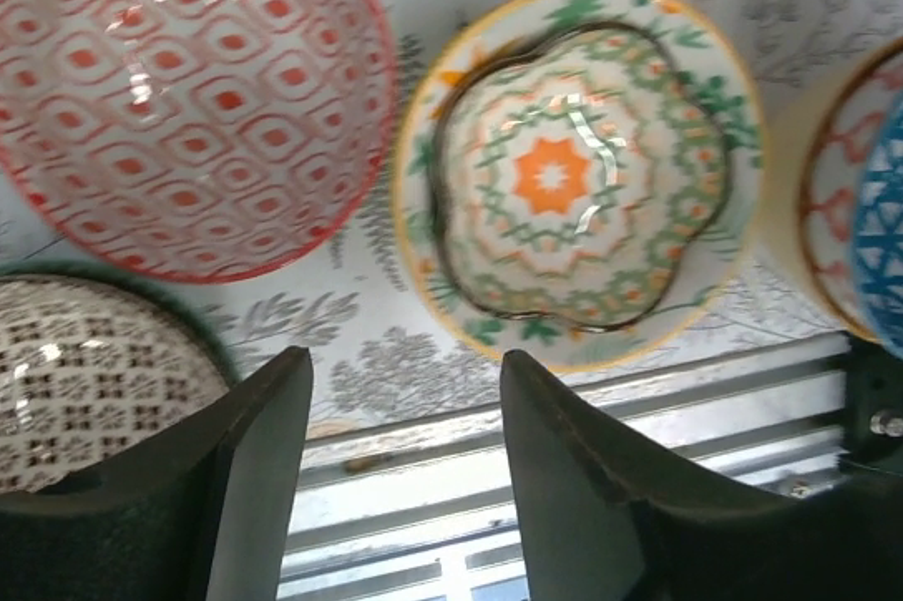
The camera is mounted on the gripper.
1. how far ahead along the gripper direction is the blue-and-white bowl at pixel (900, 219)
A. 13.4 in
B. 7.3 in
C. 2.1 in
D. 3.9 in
C
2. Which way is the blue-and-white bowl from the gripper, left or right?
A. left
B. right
B
